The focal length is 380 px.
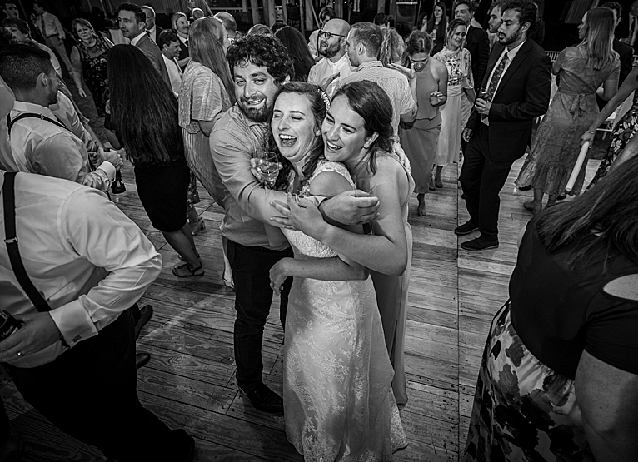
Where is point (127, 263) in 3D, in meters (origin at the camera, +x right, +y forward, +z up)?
(-0.53, 1.11, -0.09)

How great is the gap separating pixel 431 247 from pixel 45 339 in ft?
8.89

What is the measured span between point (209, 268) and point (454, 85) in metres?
3.06

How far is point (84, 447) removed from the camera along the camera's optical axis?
5.99 feet

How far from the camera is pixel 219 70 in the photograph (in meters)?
2.41

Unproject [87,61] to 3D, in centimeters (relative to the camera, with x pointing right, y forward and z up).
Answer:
(-229, 397, 170)

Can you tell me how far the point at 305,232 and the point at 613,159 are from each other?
2.45 m

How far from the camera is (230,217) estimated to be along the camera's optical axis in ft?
5.19

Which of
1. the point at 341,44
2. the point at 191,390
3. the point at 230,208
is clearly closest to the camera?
the point at 230,208

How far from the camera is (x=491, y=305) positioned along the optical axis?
8.28 feet

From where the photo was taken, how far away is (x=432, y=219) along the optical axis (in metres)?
3.56

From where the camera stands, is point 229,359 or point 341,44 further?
point 341,44

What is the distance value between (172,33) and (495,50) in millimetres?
2920

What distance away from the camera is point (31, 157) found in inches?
68.1

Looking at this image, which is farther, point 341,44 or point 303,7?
point 341,44

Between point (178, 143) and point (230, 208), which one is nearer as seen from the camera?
point (230, 208)

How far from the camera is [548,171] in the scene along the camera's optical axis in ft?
10.8

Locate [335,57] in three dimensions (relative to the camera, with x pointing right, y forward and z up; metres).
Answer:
(0.16, 3.44, 1.58)

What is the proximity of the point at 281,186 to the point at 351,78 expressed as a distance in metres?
1.75

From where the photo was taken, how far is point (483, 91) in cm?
273

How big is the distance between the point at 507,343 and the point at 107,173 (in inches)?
69.6

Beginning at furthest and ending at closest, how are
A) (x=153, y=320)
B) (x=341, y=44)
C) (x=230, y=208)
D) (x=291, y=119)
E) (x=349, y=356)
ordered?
1. (x=341, y=44)
2. (x=153, y=320)
3. (x=230, y=208)
4. (x=349, y=356)
5. (x=291, y=119)

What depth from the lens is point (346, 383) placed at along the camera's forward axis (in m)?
1.36
